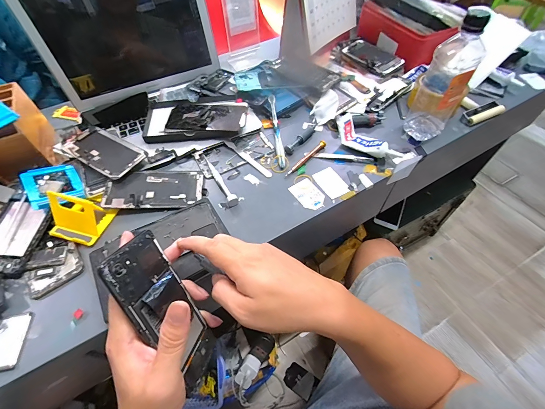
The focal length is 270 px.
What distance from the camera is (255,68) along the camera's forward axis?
63.0 cm

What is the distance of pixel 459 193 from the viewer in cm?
94.2

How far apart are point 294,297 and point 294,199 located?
0.204 metres

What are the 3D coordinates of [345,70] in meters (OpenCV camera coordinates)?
(0.169, -0.308, 0.616)

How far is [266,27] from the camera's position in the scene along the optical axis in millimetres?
1462

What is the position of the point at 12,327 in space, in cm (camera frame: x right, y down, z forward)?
(-32.0, 15.1, 32.8)

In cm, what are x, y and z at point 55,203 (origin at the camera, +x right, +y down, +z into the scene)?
(-31.3, -0.1, 38.5)

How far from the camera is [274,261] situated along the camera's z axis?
10.60 inches

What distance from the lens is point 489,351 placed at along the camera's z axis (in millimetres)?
905

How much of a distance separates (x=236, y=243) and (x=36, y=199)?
345 mm

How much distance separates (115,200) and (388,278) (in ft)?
1.717

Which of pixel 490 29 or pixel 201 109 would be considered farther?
pixel 490 29

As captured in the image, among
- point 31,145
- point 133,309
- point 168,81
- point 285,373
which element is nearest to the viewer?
point 133,309

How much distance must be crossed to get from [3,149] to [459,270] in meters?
1.397

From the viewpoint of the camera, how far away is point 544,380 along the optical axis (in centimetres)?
85.0

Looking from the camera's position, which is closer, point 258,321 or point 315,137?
point 258,321

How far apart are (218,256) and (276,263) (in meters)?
0.060

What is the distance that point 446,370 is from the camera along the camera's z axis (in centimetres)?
33.3

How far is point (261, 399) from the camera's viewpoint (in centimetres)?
86.1

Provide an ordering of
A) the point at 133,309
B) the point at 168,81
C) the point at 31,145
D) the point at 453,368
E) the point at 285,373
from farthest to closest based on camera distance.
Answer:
the point at 285,373 → the point at 168,81 → the point at 31,145 → the point at 453,368 → the point at 133,309

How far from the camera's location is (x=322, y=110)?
535 mm

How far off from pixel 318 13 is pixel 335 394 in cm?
77.2

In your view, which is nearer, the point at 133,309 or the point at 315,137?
the point at 133,309
